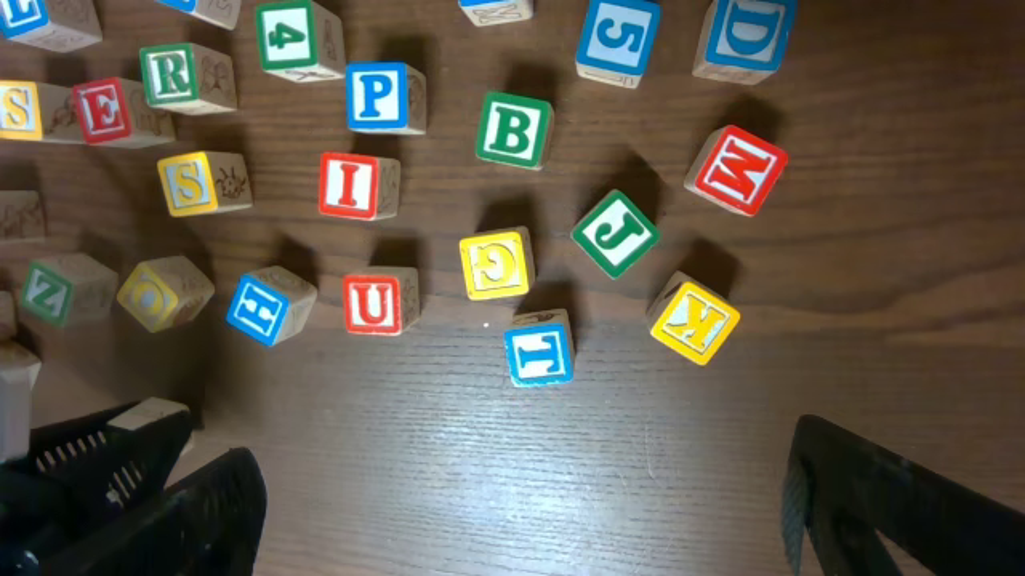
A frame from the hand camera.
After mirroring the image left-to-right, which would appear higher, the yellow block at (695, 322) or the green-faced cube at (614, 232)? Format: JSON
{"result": "the green-faced cube"}
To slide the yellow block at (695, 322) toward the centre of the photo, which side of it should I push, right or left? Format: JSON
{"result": "right"}
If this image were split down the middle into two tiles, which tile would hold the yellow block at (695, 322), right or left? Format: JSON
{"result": "right"}
